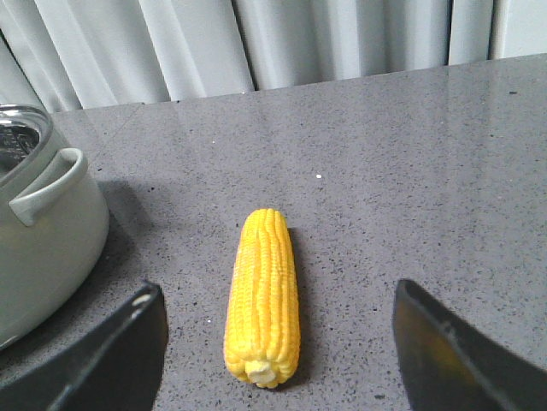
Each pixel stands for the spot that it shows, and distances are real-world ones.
The point at (74, 251) and the point at (207, 314) sit about 13 centimetres from each other.
Seen from the camera, the point at (161, 293) lies at a depth of 11 centimetres.
The distance between the lens and the point at (74, 251) is 37 centimetres.
The distance from the camera to the point at (91, 93) exceeds that to the point at (469, 106) by 25 centimetres.
In camera coordinates, the point at (470, 376) has a depth of 7 centimetres.
In this image, the depth of the point at (207, 314) is roughly 35 centimetres.
In this image, the depth of the point at (177, 47) is roughly 68 centimetres.
